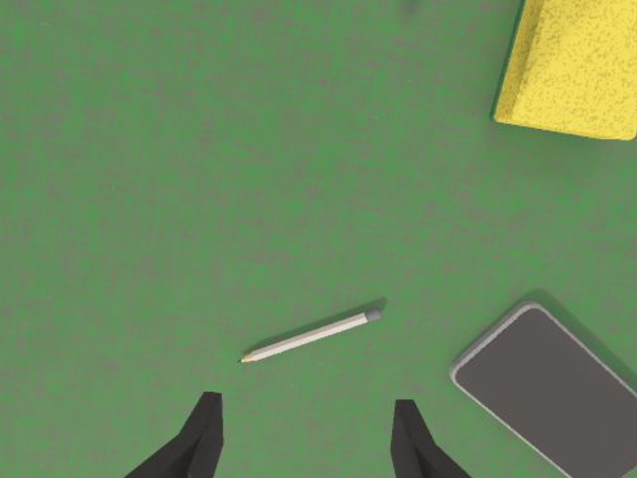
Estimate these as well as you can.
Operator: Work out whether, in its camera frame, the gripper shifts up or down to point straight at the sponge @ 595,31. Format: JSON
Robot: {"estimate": "up"}
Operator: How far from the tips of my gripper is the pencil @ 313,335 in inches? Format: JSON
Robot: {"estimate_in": 4.9}
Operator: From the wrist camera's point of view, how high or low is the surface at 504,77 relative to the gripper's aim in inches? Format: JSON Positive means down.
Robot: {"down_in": -4.9}
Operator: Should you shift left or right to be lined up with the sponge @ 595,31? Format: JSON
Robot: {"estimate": "right"}
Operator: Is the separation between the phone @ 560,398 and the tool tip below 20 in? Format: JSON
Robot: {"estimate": true}
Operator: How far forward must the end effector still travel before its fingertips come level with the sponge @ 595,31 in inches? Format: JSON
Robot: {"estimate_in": 3.7}
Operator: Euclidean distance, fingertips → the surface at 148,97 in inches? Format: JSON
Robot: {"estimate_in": 7.6}
